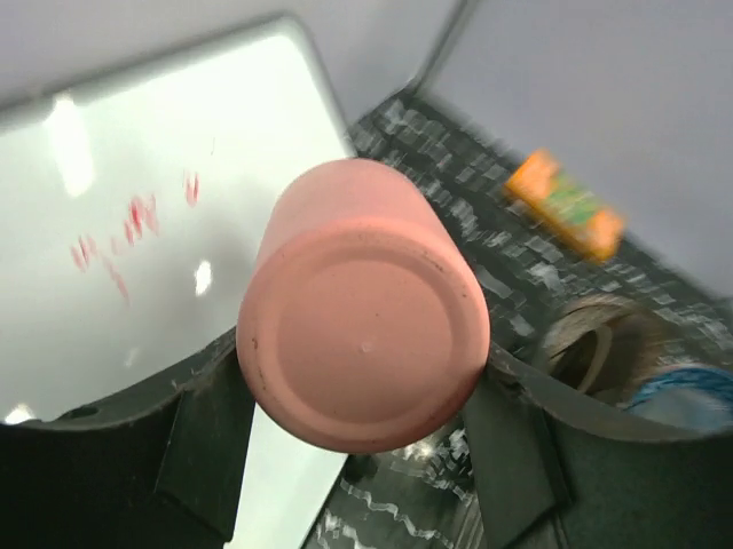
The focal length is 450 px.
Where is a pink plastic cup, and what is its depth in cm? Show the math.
Location: (362, 326)
Endpoints: (246, 379), (455, 247)
Span in the image = √((455 - 246)² + (379 - 247)²) = 247 px
True span ≈ 5.7 cm
Depth = focal length × true span / span in the image = 450 × 5.7 / 247 = 10.4 cm
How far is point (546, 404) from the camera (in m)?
0.08
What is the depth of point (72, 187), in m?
0.19
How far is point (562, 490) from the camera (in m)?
0.07
